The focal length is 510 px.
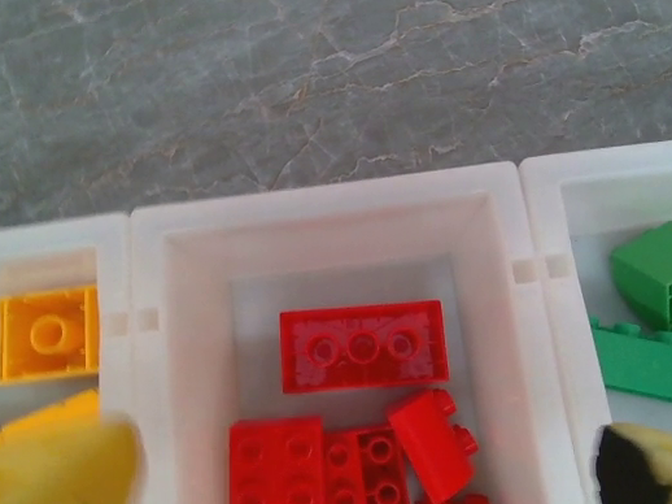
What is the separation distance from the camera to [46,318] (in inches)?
7.47

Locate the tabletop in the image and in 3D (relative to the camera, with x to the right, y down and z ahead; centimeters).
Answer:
[336, 56], at (0.1, -9.8, 25.8)

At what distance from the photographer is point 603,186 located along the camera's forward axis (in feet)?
0.510

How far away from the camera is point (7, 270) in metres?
0.166

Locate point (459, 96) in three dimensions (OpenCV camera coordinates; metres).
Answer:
(0.061, -0.076, 0.248)

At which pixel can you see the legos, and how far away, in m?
(362, 347), 0.197 m

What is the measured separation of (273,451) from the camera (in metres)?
0.172

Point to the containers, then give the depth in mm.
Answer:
(336,198), 156 mm

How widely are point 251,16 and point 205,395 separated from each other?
194mm

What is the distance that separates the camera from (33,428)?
179 mm

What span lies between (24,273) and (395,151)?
0.523 feet

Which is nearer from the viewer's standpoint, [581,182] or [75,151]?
[581,182]

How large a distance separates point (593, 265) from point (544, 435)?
10.8cm

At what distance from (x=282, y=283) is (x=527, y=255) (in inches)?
4.36

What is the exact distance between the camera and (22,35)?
0.273 m

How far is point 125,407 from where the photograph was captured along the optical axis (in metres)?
0.146

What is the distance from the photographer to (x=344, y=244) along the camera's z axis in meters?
0.179

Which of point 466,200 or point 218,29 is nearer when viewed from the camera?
point 466,200

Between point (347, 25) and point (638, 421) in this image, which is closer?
point (638, 421)

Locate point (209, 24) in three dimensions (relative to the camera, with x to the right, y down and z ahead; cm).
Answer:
(-6.5, -11.7, 26.7)
